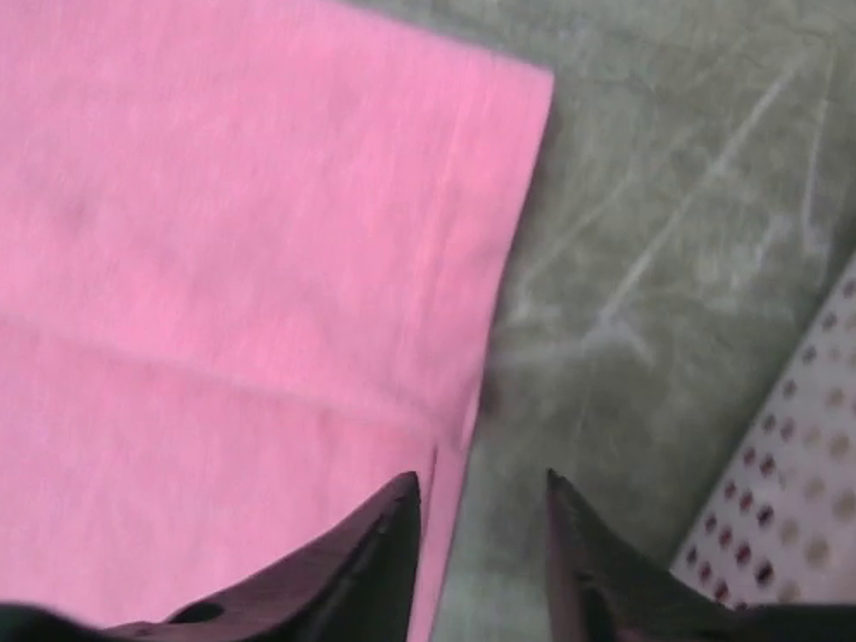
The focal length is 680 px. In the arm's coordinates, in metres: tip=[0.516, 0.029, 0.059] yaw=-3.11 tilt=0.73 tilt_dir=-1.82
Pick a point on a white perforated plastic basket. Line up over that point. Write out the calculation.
White perforated plastic basket: pixel (787, 530)
Going straight down, the gripper lands at: (449, 444)
Offset right in the picture: about 0.073 m
Offset up in the picture: about -0.013 m
Picture right, in the arm's axes = (cos(yaw), sin(yaw)) = (cos(-3.11), sin(-3.11)) = (-1.000, -0.032)
Picture up, in the arm's axes = (-sin(yaw), cos(yaw)) = (0.032, -1.000)
Move = offset right * picture right + offset up * picture up = 0.073 * (-1.000, -0.032) + (-0.013) * (0.032, -1.000) = (-0.073, 0.011) m
Target = tip + move = (0.516, 0.029) + (-0.073, 0.011) = (0.443, 0.040) m
Distance to move = sqrt((-0.073)^2 + 0.011^2) = 0.074 m
Lined up already (within 0.02 m)? 0.074 >= 0.02, so no
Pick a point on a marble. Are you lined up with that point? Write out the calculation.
Marble: pixel (734, 133)
Going straight down, the gripper lands at: (449, 444)
Offset right in the picture: about 0.084 m
Offset up in the picture: about 0.086 m
Picture right, in the arm's axes = (cos(yaw), sin(yaw)) = (cos(-3.11), sin(-3.11)) = (-1.000, -0.032)
Picture up, in the arm's axes = (-sin(yaw), cos(yaw)) = (0.032, -1.000)
Move = offset right * picture right + offset up * picture up = 0.084 * (-1.000, -0.032) + 0.086 * (0.032, -1.000) = (-0.081, -0.089) m
Target = tip + move = (0.516, 0.029) + (-0.081, -0.089) = (0.435, -0.060) m
Distance to move = sqrt((-0.081)^2 + (-0.089)^2) = 0.120 m
Lined up (within 0.02 m)? 0.120 >= 0.02, so no
